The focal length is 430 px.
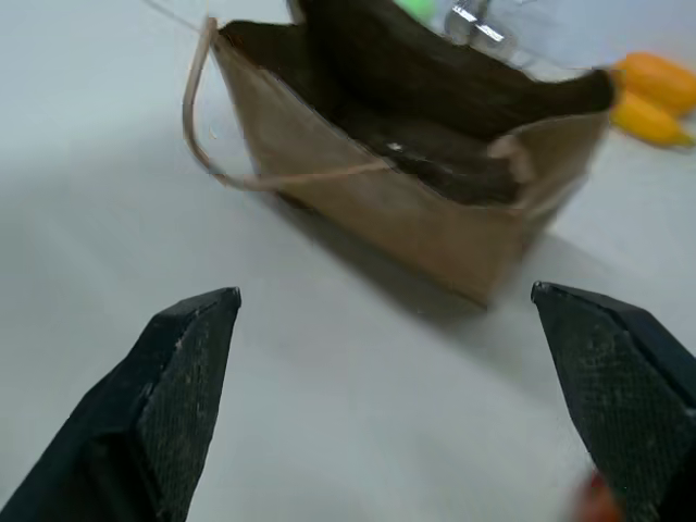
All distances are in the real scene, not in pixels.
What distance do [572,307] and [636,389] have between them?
2.3 cm

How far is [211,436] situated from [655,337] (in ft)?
0.26

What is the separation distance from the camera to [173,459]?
66mm

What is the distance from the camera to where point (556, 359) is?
0.09m

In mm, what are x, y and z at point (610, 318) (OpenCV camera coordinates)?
(47, 10, 75)

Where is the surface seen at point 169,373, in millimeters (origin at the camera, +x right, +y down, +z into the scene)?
(-26, 17, 65)

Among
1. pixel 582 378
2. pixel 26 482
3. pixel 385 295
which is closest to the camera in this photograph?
pixel 26 482

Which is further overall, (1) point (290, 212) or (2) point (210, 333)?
(1) point (290, 212)

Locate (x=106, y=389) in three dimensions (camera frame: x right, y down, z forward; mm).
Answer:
(-34, 19, 62)

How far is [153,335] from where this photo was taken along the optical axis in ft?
0.23

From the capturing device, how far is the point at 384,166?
19.6 cm

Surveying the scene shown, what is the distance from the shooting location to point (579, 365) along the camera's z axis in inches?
3.28

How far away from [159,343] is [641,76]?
667mm

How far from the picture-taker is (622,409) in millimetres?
70

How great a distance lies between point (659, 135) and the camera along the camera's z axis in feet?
1.60

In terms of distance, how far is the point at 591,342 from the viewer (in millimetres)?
80

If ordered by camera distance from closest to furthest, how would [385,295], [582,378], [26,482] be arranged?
[26,482] → [582,378] → [385,295]

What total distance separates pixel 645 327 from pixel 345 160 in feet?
0.56

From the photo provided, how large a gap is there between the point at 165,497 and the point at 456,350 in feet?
0.69

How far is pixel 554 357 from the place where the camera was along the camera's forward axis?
0.09 meters

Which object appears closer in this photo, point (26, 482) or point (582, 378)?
point (26, 482)

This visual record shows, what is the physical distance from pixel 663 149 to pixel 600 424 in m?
0.57

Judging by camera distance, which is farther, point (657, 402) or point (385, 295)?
point (385, 295)
